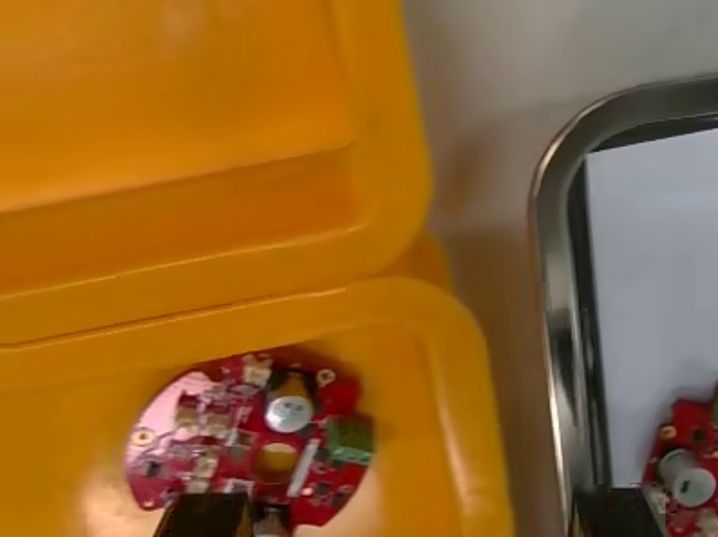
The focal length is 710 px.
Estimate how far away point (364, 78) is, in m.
0.174
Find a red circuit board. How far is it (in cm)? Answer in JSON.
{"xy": [216, 425], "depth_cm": 25.8}
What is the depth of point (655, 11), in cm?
24.1
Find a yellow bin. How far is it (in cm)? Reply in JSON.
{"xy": [207, 84], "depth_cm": 23.7}
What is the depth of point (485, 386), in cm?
20.1
